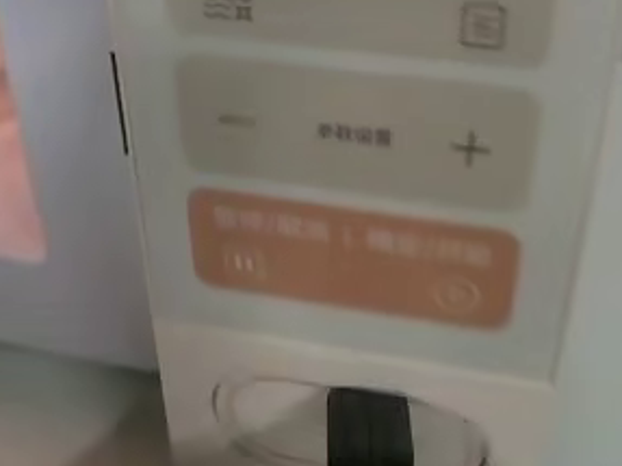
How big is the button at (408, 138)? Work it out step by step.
True size ≈ 5.8 cm
Edge pixels: (180, 115), (533, 152)
Apparent size = sqrt((533 - 180)^2 + (152 - 115)^2) = 355 px
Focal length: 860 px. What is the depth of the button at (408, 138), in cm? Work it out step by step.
Depth = focal length * true size / apparent size = 860 * 5.8 / 355 = 14.1 cm
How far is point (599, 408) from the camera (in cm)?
23.4
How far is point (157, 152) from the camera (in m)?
0.150
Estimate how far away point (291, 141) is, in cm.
14.2
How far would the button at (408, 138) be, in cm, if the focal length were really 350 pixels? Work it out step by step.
Depth = focal length * true size / apparent size = 350 * 5.8 / 355 = 5.7 cm
